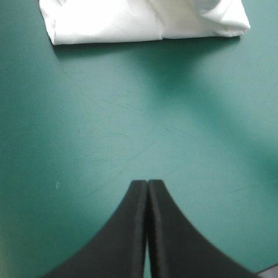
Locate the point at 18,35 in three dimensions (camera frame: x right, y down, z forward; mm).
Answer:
(-158, -136, 376)

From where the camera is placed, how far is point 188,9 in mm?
397

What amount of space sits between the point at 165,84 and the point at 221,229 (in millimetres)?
197

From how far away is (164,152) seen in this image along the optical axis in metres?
0.363

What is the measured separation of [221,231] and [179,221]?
289 mm

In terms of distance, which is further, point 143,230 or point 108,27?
point 108,27

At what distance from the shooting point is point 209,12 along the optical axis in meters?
0.389

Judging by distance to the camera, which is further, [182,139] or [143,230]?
[182,139]

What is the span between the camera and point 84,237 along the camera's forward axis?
326 mm

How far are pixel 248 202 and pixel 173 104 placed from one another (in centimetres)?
15.6

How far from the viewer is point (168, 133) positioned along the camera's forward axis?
0.369 metres

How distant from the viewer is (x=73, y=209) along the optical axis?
0.331 m

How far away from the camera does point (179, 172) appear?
359 mm

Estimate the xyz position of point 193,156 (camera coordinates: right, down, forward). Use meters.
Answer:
(0.069, 0.023, 0.366)

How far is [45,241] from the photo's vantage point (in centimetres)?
32.0

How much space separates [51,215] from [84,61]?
0.197m
